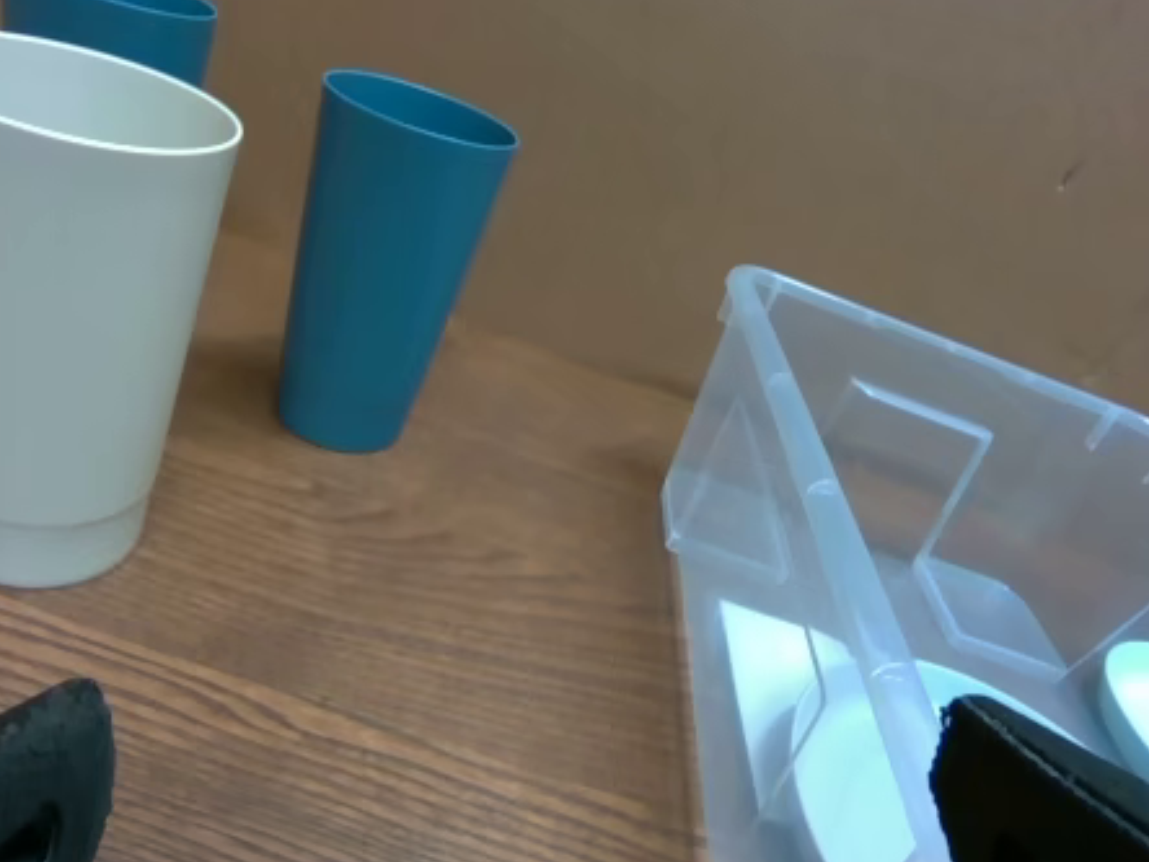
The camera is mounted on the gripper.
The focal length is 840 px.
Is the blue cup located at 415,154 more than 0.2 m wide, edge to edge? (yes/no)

No.

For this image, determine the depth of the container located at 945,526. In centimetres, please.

51.1 cm.

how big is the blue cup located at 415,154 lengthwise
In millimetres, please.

180 mm.

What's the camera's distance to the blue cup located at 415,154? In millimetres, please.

337 mm.

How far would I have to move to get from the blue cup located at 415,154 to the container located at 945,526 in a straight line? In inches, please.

15.2 in.

